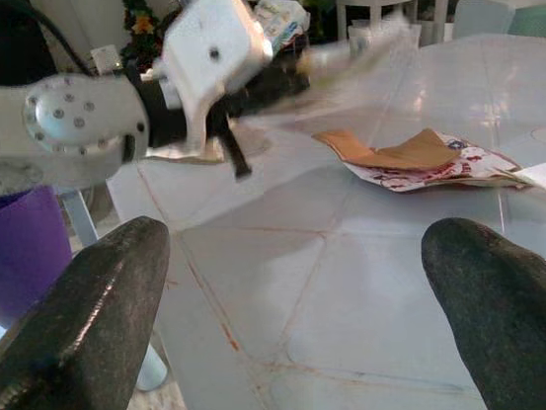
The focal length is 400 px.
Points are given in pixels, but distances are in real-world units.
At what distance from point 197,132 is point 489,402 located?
8.62 inches

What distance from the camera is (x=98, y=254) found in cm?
7.2

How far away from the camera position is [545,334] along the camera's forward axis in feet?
0.211

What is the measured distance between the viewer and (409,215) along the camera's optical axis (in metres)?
0.273

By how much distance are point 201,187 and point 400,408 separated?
22.8 cm

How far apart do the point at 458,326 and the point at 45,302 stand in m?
0.081

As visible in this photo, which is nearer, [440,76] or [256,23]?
[256,23]

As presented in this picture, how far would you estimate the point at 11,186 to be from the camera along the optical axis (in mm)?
224

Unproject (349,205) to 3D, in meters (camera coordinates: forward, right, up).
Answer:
(0.289, 0.054, -0.001)

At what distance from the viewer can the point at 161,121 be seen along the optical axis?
249mm

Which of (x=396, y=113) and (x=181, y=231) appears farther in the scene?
(x=396, y=113)

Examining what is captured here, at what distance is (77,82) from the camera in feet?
0.735

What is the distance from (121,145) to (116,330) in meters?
0.194

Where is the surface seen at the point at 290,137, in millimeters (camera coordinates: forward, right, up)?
(408, 17, 68)

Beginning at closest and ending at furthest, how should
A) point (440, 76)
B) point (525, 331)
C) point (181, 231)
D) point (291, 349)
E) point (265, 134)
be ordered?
point (525, 331) → point (291, 349) → point (181, 231) → point (265, 134) → point (440, 76)

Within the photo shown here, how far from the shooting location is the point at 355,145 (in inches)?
13.64

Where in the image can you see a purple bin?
[2, 255]

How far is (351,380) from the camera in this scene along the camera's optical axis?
17.3cm
